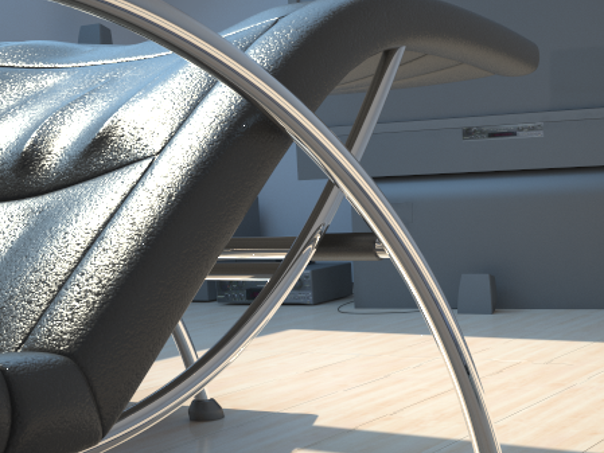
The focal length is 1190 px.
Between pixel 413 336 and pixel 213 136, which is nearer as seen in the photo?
pixel 213 136

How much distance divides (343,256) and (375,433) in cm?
104

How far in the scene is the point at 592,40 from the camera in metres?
4.07

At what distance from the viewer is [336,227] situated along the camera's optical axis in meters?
5.22

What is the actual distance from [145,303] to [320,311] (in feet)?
11.5

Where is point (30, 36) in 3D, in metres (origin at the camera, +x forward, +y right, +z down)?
(5.15, -1.13, -0.79)

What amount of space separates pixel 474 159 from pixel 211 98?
321cm

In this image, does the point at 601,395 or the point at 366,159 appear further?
the point at 366,159

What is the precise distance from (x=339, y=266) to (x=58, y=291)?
12.7ft

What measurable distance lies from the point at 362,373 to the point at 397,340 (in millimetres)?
570

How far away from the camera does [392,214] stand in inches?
49.0

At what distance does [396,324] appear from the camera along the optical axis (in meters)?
3.96

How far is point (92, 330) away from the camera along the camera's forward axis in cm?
97

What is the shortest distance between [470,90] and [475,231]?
51 cm

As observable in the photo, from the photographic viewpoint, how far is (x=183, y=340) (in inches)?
97.4

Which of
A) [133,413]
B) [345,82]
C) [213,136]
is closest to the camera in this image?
[133,413]

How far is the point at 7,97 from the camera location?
1472mm

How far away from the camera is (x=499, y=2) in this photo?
13.9 feet

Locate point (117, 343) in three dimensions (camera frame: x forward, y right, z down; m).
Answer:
(0.97, -0.15, 0.10)

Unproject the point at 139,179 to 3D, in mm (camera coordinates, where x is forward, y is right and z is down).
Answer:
(1114, -149, -43)

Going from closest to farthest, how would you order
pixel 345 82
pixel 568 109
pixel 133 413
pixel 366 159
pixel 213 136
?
1. pixel 133 413
2. pixel 213 136
3. pixel 345 82
4. pixel 568 109
5. pixel 366 159

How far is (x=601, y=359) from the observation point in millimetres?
2996

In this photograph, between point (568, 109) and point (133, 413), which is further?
point (568, 109)
